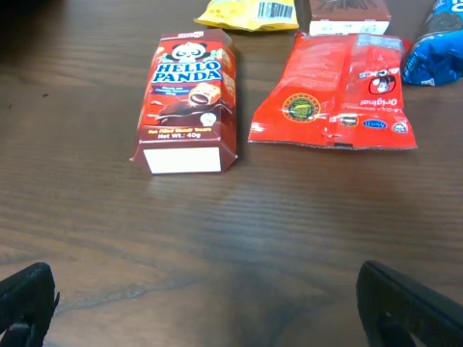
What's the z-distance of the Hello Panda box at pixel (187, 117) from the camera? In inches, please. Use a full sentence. The range from the camera to the Hello Panda box at pixel (187, 117) is 8.7 inches.
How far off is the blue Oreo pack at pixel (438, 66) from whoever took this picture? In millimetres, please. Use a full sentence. The blue Oreo pack at pixel (438, 66) appears at a camera distance of 263 millimetres.
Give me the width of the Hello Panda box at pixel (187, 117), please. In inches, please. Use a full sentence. Edge to edge, the Hello Panda box at pixel (187, 117) spans 2.8 inches.
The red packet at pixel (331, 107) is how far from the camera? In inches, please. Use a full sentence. Relative to the camera, the red packet at pixel (331, 107) sits at a depth of 9.1 inches.
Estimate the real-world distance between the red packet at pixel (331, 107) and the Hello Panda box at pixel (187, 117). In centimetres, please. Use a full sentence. The distance of the red packet at pixel (331, 107) from the Hello Panda box at pixel (187, 117) is about 10.6 centimetres.
